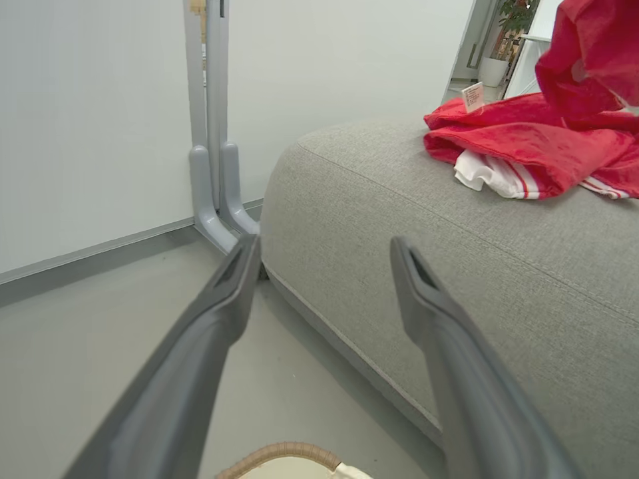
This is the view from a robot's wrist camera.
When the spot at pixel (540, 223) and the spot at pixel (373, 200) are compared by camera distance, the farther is the spot at pixel (373, 200).
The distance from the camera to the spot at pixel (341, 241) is 0.402 meters.
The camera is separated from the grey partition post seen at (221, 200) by 0.727 meters.
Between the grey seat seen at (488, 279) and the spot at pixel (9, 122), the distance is 0.624 meters.
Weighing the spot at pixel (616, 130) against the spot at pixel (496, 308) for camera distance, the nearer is the spot at pixel (496, 308).
